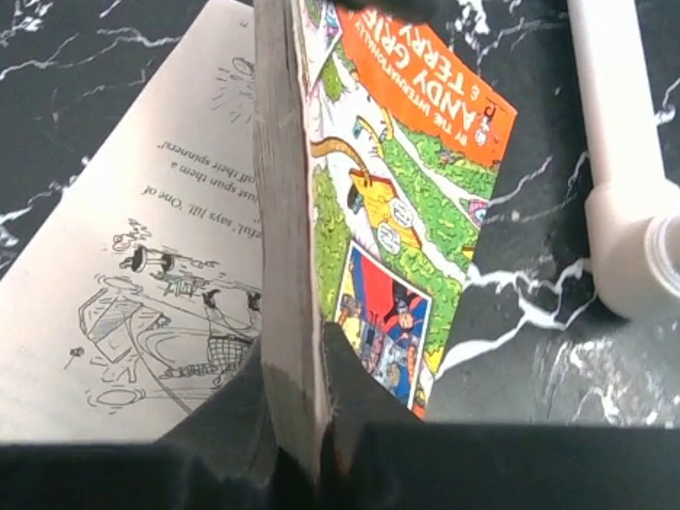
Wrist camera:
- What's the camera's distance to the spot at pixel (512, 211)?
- 0.26 m.
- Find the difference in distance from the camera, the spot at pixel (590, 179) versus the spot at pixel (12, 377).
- 0.05 m.
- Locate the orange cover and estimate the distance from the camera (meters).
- (395, 175), 0.20 m
